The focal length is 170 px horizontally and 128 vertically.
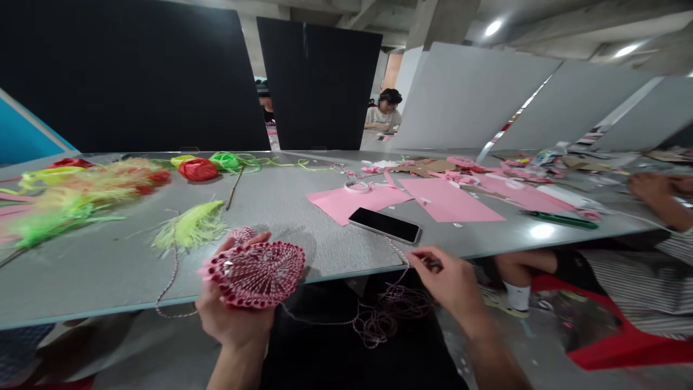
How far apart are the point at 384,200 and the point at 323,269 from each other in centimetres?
32.7

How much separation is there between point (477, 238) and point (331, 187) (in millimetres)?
448

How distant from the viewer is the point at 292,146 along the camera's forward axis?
977 mm

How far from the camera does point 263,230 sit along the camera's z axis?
400 millimetres

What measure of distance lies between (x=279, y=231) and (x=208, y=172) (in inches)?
17.60

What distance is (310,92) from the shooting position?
2.509ft

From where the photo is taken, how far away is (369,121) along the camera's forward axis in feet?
6.485

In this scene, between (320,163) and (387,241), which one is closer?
(387,241)

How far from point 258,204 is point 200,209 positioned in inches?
5.23

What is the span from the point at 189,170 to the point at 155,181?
126 mm

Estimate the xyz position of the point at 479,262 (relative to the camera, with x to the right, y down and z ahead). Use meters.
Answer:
(0.994, 0.633, 1.199)

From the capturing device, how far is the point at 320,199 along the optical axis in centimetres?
53.1

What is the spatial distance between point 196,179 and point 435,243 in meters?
0.791

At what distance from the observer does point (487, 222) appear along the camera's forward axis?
487 millimetres

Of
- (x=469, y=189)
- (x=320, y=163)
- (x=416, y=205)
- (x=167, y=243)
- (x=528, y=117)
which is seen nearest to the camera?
(x=167, y=243)

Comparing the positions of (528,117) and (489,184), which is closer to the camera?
(489,184)

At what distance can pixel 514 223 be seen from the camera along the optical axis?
0.485 m

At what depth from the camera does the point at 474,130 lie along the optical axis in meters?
1.374

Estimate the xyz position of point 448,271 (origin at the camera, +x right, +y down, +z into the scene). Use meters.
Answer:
(0.166, 0.156, 0.257)

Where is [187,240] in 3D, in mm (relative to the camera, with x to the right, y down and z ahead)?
(-317, 128, 356)

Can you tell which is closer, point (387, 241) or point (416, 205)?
point (387, 241)

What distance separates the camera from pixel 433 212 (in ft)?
1.666

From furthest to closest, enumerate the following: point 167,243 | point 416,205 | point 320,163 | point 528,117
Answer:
point 528,117, point 320,163, point 416,205, point 167,243
